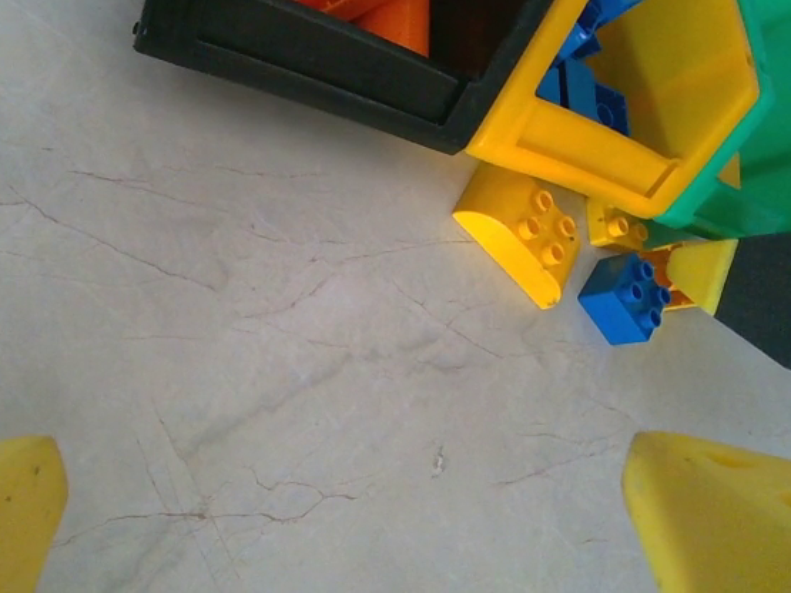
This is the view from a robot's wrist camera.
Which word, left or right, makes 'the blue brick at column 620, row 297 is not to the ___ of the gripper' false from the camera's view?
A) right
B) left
A) right
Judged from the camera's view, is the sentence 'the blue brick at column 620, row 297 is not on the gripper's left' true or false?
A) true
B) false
A) true
